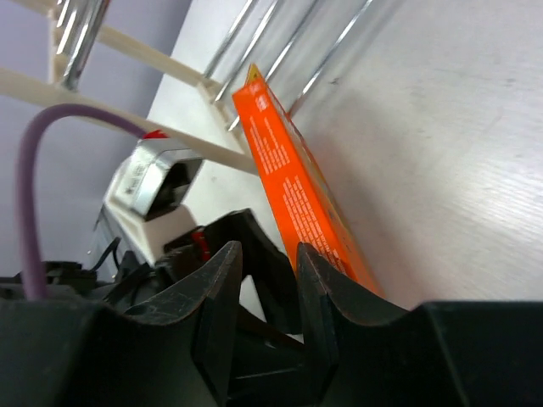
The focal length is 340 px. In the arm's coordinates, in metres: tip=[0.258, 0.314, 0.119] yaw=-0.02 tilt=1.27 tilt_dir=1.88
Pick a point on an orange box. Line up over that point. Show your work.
Orange box: pixel (306, 212)
Where the gripper would land: (391, 260)
Gap right in the picture ≈ 0.006 m, after correcting for the viewing angle (in raw pixels, the point is left of the landing spot)
Gap up in the picture ≈ 0.017 m
Picture right, in the arm's axes = (cos(yaw), sin(yaw)) = (cos(-0.02), sin(-0.02)) = (1.000, -0.020)
Picture up, in the arm's axes = (-sin(yaw), cos(yaw)) = (0.020, 1.000)
Move = gap right × picture right + gap up × picture up = 0.006 × (1.000, -0.020) + 0.017 × (0.020, 1.000) = (0.006, 0.017) m
New position = tip + move = (0.258, 0.314) + (0.006, 0.017) = (0.264, 0.331) m
Length of the move = √(0.006² + 0.017²) = 0.018 m
Lined up to begin with (within 0.02 m)? 0.018 < 0.02, so yes
